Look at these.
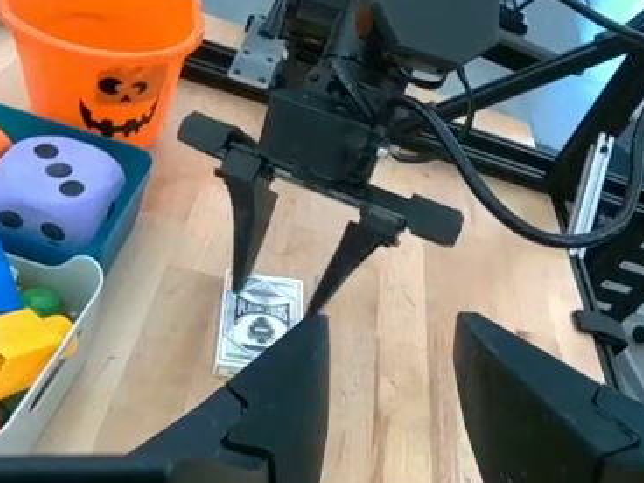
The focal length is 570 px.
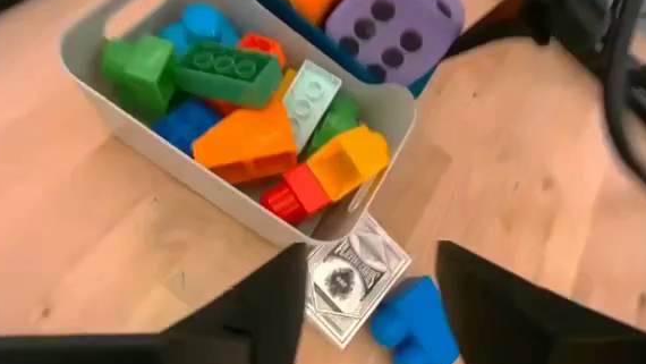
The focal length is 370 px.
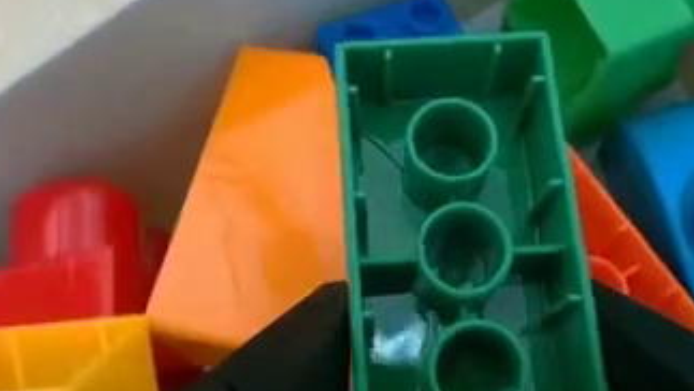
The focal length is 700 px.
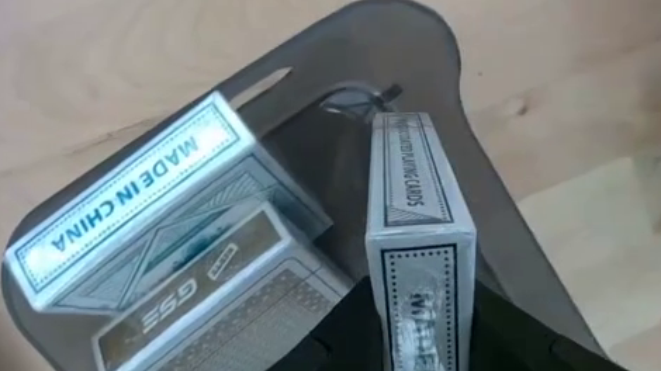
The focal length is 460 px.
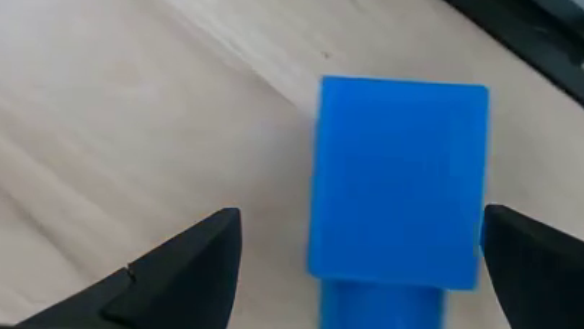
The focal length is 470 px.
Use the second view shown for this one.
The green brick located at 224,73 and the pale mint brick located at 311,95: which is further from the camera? pale mint brick
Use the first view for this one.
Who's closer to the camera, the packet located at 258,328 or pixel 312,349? pixel 312,349
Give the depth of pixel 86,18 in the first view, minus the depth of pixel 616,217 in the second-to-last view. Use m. 0.327
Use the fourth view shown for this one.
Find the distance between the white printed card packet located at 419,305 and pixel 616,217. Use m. 0.186
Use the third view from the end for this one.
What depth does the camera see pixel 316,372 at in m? 0.079
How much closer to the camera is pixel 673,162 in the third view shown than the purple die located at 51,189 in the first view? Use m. 0.252
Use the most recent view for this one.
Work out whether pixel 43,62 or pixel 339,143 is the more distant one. pixel 43,62
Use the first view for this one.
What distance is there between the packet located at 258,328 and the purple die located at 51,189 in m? 0.177
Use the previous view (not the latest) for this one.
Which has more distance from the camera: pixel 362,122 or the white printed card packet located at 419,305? pixel 362,122
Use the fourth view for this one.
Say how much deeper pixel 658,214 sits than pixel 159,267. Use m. 0.093
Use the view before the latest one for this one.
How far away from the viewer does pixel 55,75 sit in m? 0.193
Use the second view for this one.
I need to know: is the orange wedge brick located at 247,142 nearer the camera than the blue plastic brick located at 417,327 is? yes
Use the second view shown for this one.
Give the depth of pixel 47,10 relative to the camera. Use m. 0.280
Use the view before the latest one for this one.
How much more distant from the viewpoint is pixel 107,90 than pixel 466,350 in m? 0.112
